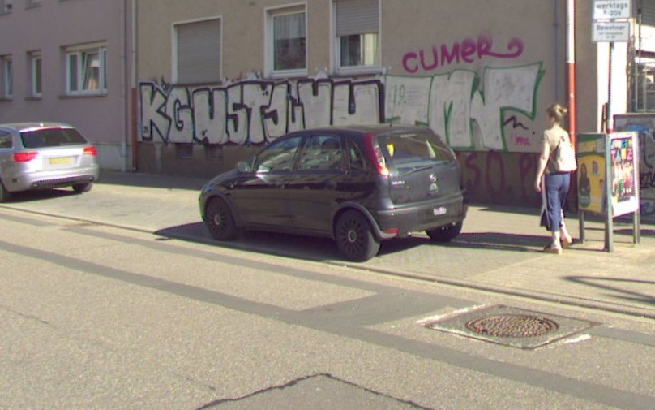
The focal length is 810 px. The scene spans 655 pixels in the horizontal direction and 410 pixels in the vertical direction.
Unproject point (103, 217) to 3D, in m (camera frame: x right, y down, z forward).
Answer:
(-3.58, 0.16, 13.84)

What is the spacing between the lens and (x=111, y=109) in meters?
22.1

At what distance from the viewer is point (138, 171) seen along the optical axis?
69.9 ft

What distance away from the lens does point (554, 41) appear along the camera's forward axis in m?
11.5

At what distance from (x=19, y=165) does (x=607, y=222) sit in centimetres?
1085

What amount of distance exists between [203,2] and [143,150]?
4.36 metres

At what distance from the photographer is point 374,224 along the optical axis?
8.56m

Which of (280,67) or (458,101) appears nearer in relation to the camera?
(458,101)

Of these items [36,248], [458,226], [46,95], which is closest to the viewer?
[458,226]

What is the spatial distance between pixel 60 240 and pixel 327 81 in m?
6.21

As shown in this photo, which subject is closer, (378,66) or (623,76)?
(623,76)

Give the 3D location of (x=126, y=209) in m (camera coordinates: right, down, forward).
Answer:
(-3.42, 0.04, 14.65)

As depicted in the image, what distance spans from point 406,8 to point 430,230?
6083 millimetres

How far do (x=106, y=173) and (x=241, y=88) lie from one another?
6.36 m

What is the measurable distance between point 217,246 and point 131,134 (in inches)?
446

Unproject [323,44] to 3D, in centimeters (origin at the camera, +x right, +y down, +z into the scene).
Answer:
(-7, -301, 1556)

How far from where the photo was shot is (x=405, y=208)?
8759mm

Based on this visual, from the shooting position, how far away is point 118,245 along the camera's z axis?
1067 cm

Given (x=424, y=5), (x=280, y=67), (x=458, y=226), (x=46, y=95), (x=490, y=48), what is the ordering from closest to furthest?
(x=458, y=226), (x=490, y=48), (x=424, y=5), (x=280, y=67), (x=46, y=95)

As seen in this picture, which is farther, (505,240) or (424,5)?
(424,5)

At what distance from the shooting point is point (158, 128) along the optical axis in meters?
20.4

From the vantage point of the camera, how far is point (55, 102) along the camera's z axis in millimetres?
24647

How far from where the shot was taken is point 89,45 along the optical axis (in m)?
23.1
